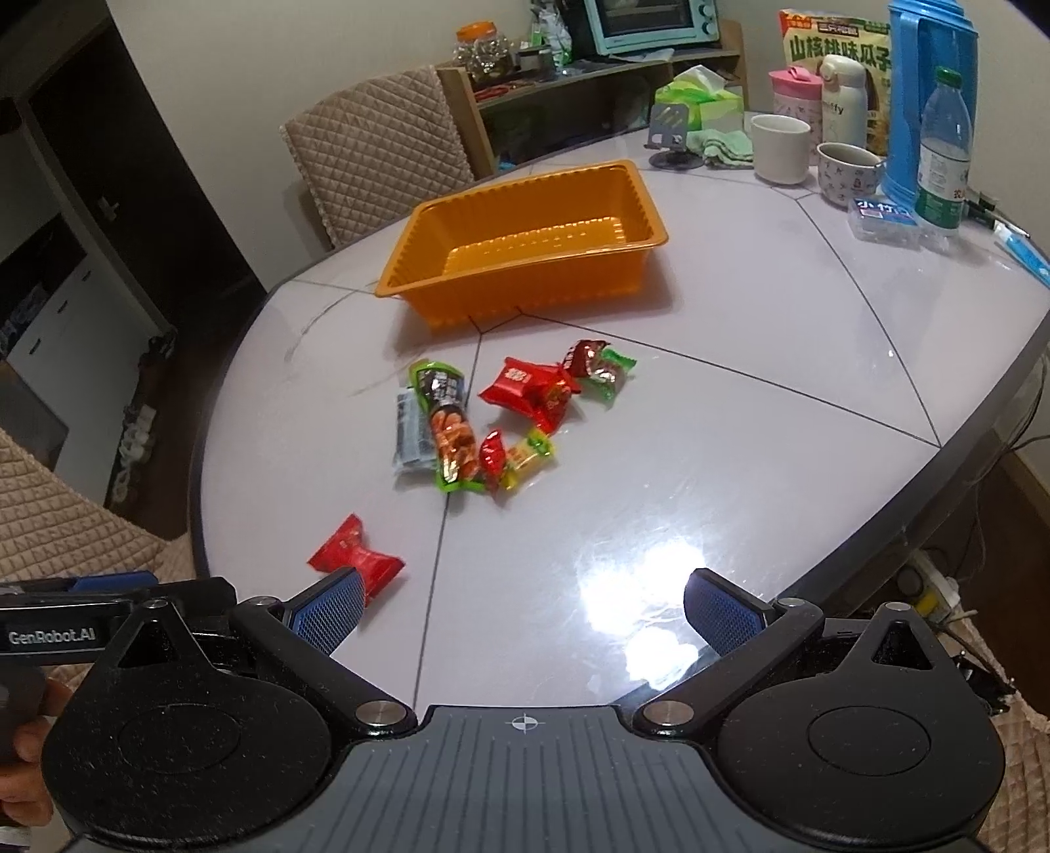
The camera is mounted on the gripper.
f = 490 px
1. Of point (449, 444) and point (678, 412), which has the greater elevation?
point (449, 444)
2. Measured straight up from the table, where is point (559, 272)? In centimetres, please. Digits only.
4.3
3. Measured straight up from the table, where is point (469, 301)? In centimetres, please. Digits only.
2.5
